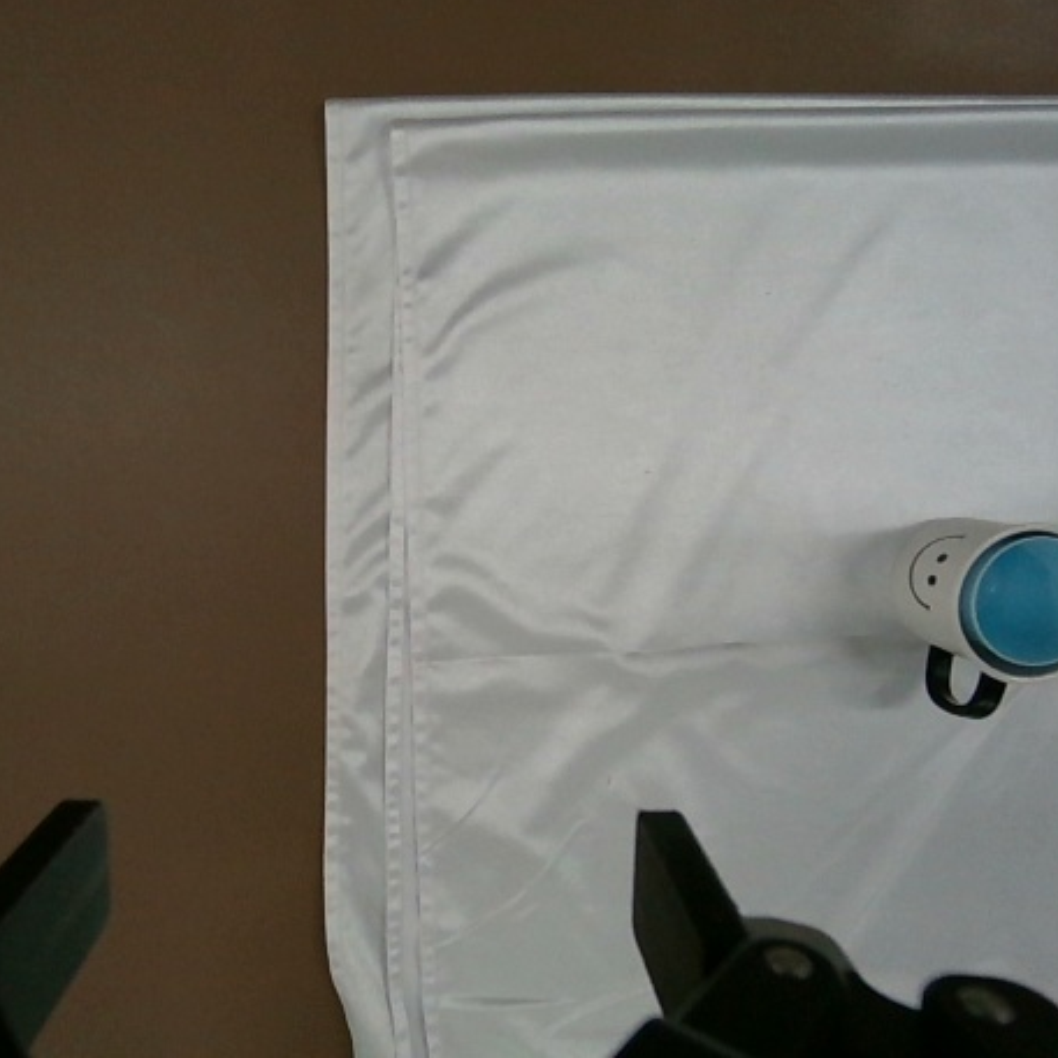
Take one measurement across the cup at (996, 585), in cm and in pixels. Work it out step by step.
True span: about 10.1 cm
Opposite edges: (971, 520), (1035, 681)
Span in the image = sqrt((1035 - 971)^2 + (681 - 520)^2) = 173 px
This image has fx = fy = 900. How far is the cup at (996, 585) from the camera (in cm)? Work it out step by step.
Depth = focal length * true span / span in the image = 900 * 10.1 / 173 = 52.5 cm
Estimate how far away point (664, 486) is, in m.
0.602
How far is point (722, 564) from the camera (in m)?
0.606
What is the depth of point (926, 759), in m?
0.615
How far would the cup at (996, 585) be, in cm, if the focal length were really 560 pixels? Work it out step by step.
Depth = focal length * true span / span in the image = 560 * 10.1 / 173 = 32.7 cm
